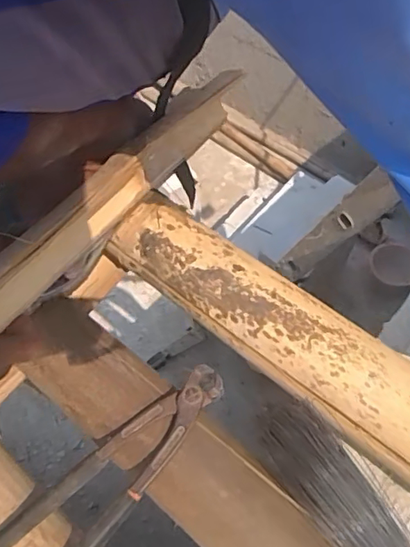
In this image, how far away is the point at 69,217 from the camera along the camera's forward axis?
37.9 cm

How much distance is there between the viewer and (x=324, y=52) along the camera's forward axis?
222mm

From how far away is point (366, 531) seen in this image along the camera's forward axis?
0.376 m

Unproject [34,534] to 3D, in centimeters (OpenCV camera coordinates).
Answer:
(-12.4, 19.2, 40.2)

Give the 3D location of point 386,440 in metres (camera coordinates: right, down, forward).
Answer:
(0.148, 0.135, 0.424)

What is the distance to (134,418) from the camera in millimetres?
427

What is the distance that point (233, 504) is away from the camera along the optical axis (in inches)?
15.86

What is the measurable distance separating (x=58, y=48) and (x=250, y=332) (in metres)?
0.288

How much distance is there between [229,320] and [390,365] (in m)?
0.145

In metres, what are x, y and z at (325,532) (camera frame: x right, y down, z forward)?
(0.088, 0.187, 0.384)

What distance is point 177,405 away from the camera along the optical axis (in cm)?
42.8

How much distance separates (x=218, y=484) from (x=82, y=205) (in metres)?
0.234

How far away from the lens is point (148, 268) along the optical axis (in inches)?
20.94

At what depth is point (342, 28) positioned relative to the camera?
0.635 feet

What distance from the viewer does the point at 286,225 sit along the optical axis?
2.418 m
